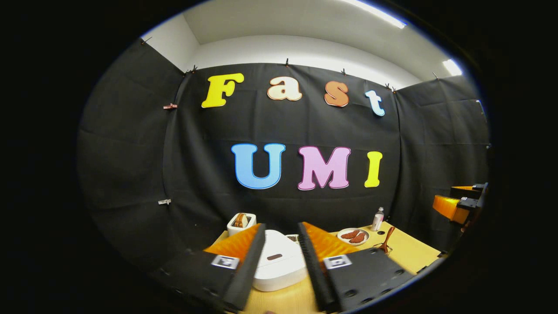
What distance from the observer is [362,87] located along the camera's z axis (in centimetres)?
86.7

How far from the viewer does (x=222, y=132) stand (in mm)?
821

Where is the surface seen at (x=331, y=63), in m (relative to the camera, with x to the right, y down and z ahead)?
(0.459, -0.959, 0.868)

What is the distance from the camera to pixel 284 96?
2.759ft

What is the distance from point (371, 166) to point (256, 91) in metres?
1.011

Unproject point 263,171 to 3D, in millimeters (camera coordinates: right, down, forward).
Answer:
(-92, 77, 828)

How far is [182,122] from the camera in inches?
30.87

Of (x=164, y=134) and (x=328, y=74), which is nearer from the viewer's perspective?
(x=164, y=134)

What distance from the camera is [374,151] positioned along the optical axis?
0.856 meters

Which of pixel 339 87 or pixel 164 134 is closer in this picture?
pixel 164 134

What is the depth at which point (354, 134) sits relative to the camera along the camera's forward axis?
0.851 meters

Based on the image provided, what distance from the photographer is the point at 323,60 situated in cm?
86.7

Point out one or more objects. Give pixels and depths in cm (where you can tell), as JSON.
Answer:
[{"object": "white rice cooker", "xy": [279, 265], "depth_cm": 32.2}, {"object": "toaster", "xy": [241, 223], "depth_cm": 61.9}, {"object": "wooden table", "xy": [410, 250]}]

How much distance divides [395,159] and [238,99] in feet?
4.372

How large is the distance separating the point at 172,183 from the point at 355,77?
1720mm

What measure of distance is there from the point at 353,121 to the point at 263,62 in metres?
0.868

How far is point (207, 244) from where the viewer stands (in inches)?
30.67
